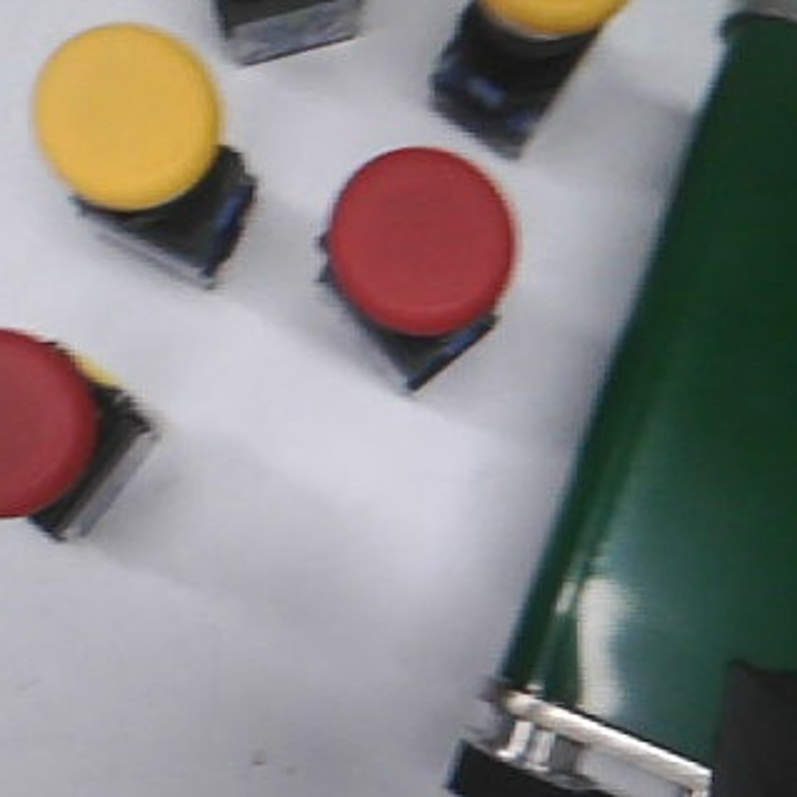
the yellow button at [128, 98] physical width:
3.7 cm
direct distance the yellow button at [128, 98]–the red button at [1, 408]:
6.7 cm
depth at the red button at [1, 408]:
24.0 cm
